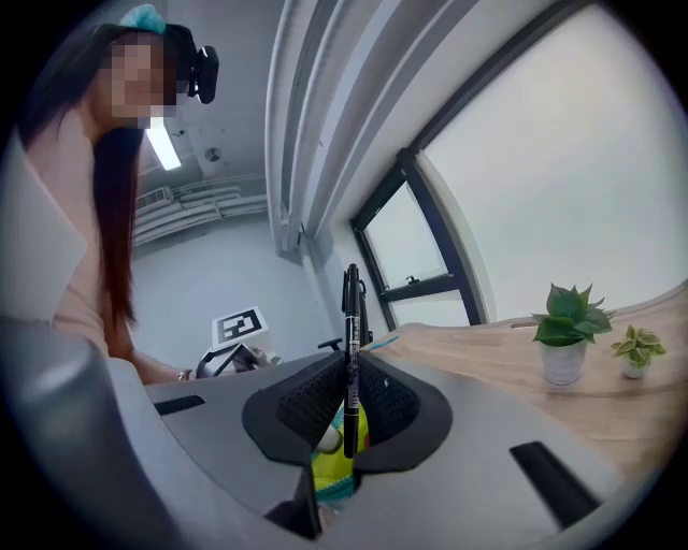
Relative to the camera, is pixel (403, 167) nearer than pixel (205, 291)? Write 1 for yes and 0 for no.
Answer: 1
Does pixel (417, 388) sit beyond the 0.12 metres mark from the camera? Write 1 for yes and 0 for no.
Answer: 0
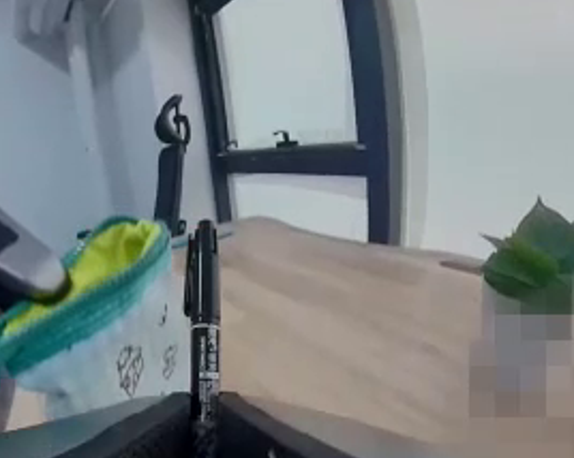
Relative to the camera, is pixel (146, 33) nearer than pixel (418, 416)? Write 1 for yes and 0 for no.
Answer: 0
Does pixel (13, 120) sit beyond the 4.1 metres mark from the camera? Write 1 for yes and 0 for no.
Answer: 0
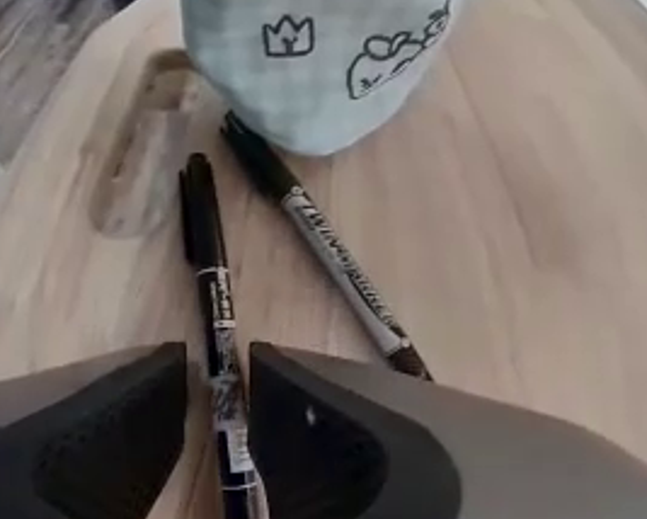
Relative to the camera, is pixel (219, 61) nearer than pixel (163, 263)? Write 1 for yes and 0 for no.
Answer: 1
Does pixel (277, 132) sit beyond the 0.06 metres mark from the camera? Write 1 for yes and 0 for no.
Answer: 1
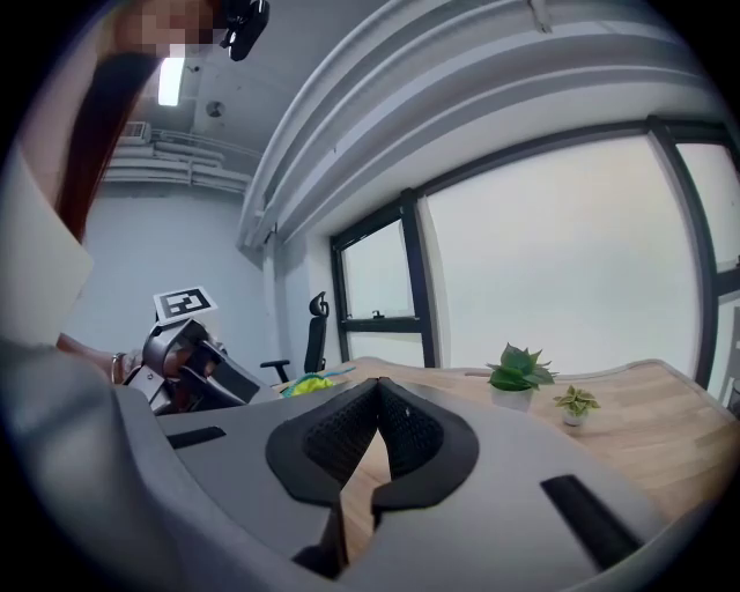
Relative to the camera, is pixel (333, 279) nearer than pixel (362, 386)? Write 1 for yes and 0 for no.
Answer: 0
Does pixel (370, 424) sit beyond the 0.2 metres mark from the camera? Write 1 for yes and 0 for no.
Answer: 0
